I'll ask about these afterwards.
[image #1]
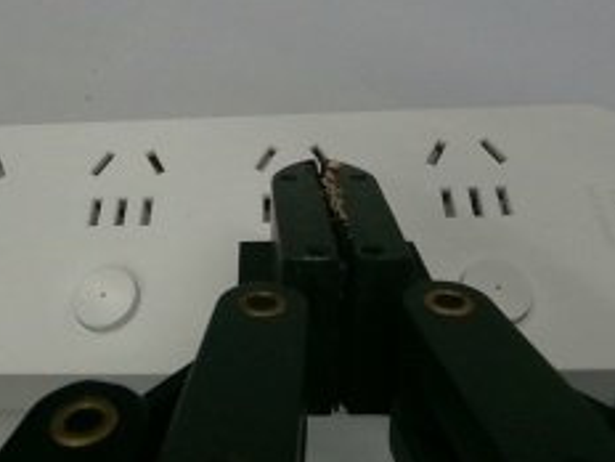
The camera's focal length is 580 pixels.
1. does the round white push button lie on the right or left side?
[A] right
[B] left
B
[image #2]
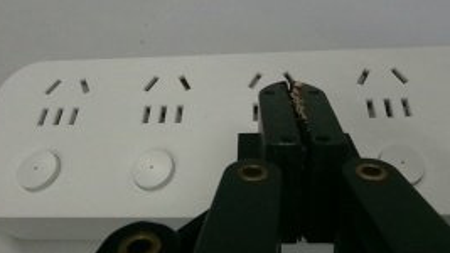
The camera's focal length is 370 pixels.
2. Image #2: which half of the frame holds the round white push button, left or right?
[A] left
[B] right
A
